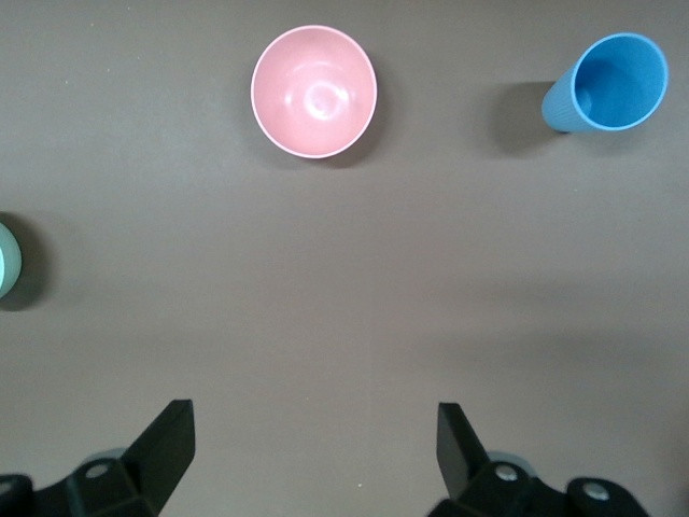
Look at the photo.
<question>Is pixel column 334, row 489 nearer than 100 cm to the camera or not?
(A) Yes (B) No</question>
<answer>A</answer>
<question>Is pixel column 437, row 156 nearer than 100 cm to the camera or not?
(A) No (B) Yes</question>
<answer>B</answer>
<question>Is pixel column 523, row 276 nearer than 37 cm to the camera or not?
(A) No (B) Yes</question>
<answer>A</answer>
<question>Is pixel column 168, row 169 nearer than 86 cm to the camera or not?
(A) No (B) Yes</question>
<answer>B</answer>
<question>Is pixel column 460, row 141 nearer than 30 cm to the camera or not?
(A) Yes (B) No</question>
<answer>B</answer>
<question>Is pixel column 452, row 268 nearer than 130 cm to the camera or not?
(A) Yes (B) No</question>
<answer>A</answer>
